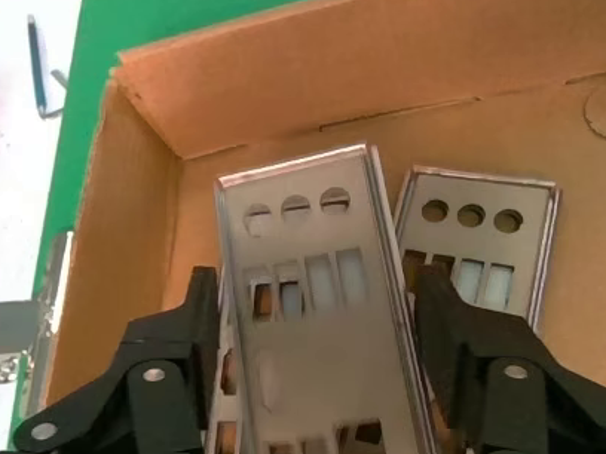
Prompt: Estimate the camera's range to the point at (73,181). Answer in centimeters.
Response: 29

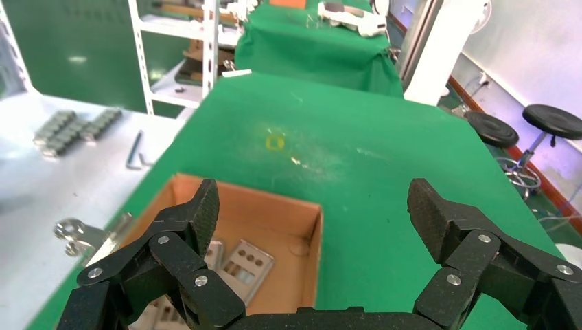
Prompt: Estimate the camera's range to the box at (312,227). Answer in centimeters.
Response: 35

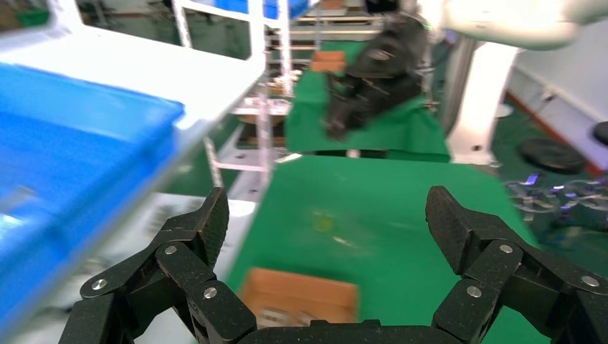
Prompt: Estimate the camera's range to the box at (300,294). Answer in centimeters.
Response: 52

